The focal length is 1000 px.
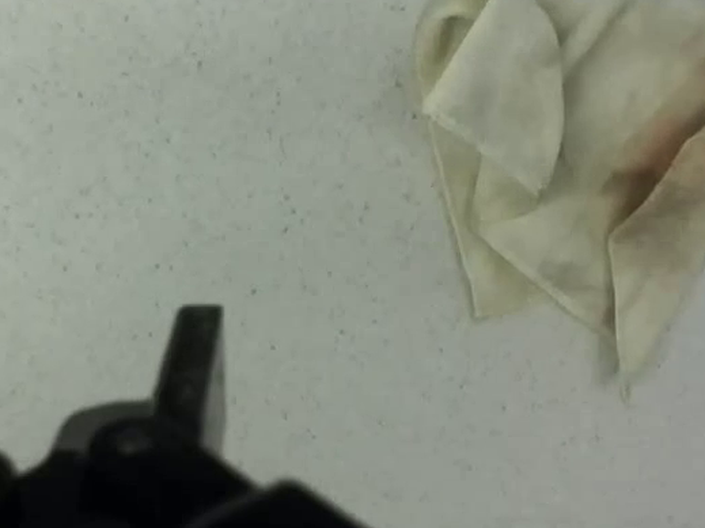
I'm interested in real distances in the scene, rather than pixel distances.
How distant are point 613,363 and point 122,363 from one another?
0.862 ft

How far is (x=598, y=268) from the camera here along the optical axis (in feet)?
1.70

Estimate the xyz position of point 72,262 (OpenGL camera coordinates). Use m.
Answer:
(-0.136, 0.001, -0.476)

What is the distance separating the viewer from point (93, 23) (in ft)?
1.39

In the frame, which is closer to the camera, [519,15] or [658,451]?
[519,15]

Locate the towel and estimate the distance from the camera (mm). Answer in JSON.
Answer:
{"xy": [617, 141], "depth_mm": 487}

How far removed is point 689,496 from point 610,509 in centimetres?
4.7

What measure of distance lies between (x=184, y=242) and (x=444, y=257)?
13.1 centimetres

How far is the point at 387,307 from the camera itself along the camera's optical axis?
1.689 ft

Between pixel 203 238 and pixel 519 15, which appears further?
pixel 203 238

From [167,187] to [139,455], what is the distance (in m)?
0.36

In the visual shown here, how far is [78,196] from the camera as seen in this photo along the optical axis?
0.46 metres

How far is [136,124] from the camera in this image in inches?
17.64

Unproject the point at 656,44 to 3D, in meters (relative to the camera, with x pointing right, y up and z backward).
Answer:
(0.140, 0.102, -0.464)

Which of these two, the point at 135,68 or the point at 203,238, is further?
the point at 203,238

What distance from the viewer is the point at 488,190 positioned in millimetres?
483

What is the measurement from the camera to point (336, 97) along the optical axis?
456mm

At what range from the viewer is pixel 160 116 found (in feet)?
1.47
